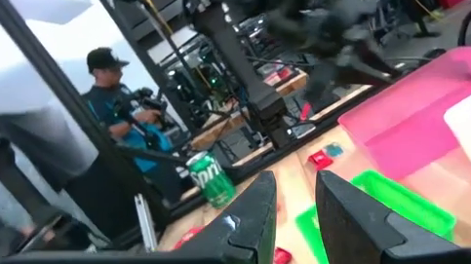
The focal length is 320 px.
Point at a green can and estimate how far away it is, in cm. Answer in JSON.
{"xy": [209, 175], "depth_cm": 67.9}
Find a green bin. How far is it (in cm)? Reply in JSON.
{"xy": [408, 204], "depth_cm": 31.7}
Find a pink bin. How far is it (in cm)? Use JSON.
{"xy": [395, 126], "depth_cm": 58.7}
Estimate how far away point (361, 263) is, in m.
0.070
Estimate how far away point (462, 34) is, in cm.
305.0
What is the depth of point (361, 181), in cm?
38.6
